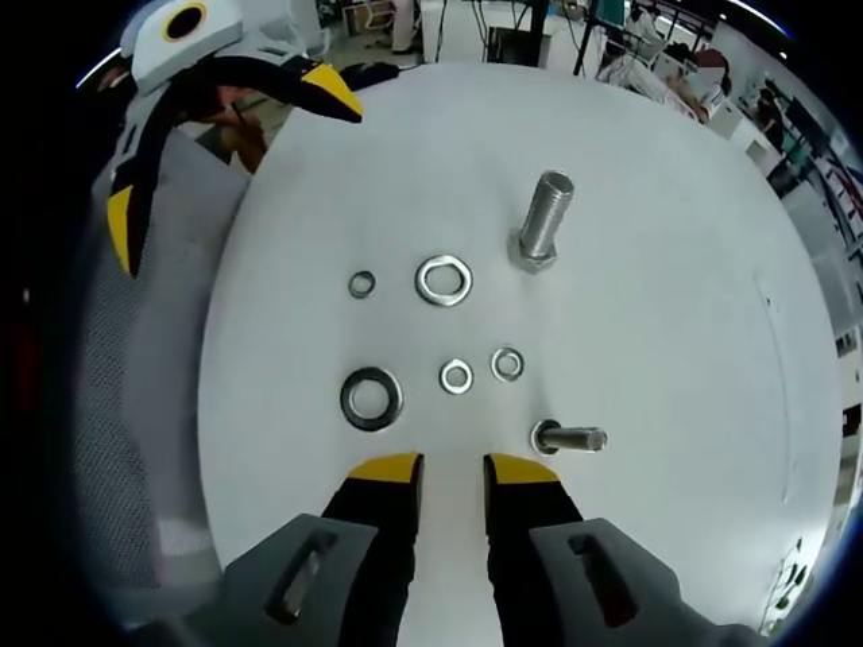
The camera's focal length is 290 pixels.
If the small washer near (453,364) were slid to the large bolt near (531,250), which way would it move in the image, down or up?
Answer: up
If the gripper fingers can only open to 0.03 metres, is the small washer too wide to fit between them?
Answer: No
